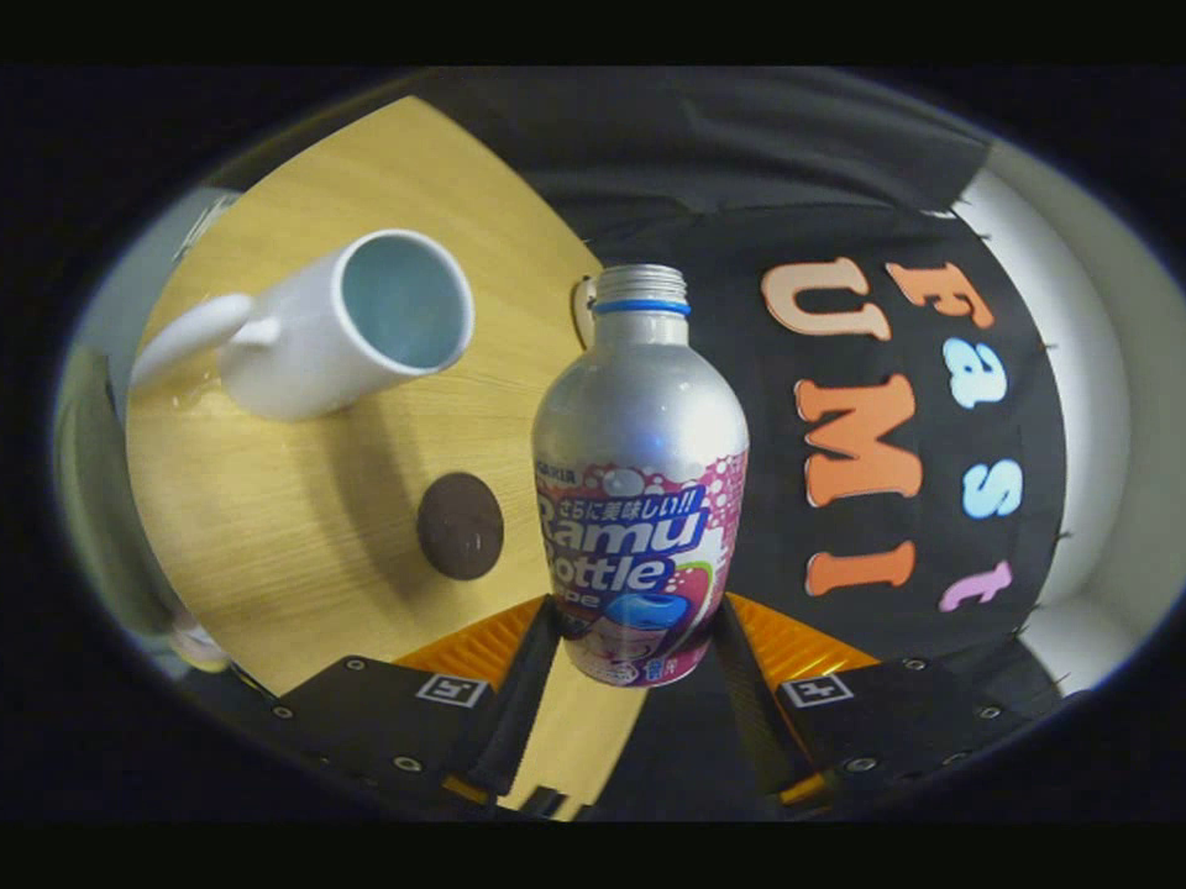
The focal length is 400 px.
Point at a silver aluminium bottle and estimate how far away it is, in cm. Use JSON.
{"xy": [641, 427], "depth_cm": 9.3}
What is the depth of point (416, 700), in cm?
6.1
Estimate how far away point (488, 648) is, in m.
0.10
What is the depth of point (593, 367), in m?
0.10
